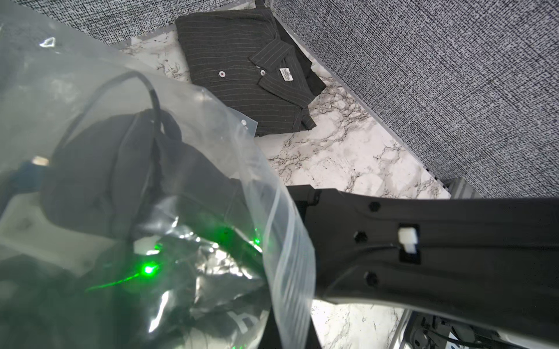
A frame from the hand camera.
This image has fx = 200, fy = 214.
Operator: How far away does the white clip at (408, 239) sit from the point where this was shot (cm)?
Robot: Approximately 7.8 centimetres.
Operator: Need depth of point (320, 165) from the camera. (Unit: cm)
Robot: Approximately 40.3 centimetres.
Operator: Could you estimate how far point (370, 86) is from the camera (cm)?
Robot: Approximately 53.0 centimetres.
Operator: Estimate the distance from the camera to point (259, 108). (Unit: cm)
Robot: Approximately 38.7 centimetres.
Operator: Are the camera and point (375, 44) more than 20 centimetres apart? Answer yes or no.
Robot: Yes.
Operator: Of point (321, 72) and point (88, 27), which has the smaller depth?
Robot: Point (88, 27).
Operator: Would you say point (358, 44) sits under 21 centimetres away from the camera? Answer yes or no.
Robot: No.
